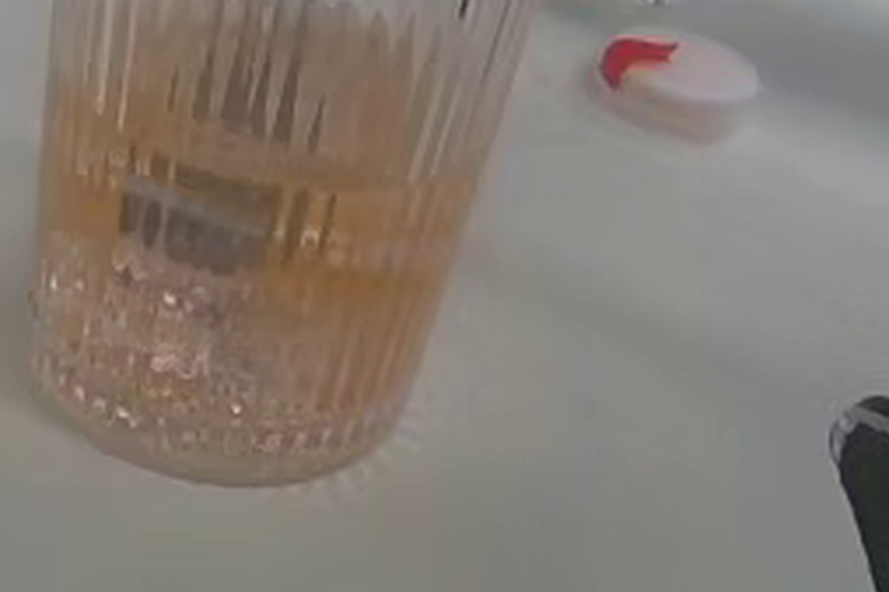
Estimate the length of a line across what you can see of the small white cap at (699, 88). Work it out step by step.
Real size ~ 3.9 cm
Edge pixels: (603, 56), (752, 106)
Apparent size = sqrt((752 - 603)**2 + (106 - 56)**2) = 157 px
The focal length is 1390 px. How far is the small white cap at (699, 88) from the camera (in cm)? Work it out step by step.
Distance = focal length * real size / apparent size = 1390 * 3.9 / 157 = 34.5 cm
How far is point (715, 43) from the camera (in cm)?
38.1
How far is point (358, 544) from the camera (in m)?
0.212
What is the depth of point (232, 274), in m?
0.203
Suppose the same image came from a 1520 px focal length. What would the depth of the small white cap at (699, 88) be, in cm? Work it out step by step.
Distance = focal length * real size / apparent size = 1520 * 3.9 / 157 = 37.8 cm
